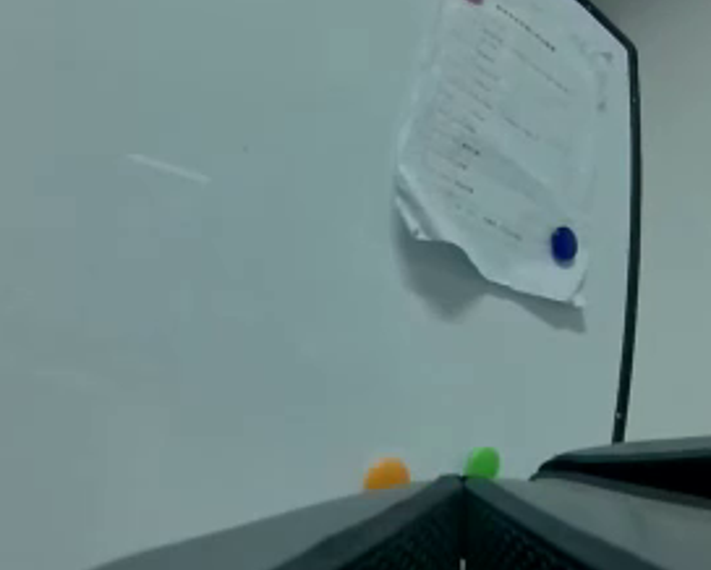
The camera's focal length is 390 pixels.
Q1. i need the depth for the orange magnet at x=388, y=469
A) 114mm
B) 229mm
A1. B)

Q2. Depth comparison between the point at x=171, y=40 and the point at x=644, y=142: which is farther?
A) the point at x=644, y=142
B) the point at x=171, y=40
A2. A)

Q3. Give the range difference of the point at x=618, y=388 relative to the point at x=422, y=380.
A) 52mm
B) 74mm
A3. B)

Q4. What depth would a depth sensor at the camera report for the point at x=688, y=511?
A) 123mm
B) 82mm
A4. B)

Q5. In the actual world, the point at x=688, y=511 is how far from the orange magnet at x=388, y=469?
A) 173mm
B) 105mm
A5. A)

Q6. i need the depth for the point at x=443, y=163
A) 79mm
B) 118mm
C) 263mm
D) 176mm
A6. C)

